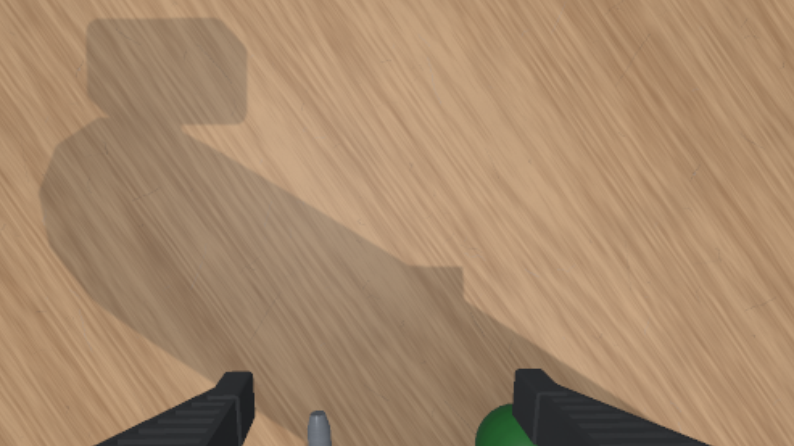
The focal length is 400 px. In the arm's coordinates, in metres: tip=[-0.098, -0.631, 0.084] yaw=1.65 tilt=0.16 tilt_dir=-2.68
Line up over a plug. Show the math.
Plug: at (319, 443)
Spot straight below the gripper: (382, 349)
Offset right in the picture ≈ -0.028 m
Offset up in the picture ≈ -0.041 m
Picture right, in the arm's axes = (cos(yaw), sin(yaw)) = (cos(1.65), sin(1.65)) = (-0.079, 0.997)
Picture up, in the arm's axes = (-sin(yaw), cos(yaw)) = (-0.997, -0.079)
Move = offset right × picture right + offset up × picture up = -0.028 × (-0.079, 0.997) + (-0.041) × (-0.997, -0.079) = (0.043, -0.025) m
Target = tip + move = (-0.098, -0.631) + (0.043, -0.025) = (-0.055, -0.656) m
Length of the move = √(0.043² + (-0.025)²) = 0.050 m
Lined up before the move (within 0.02 m)? 0.050 ≥ 0.02, so no
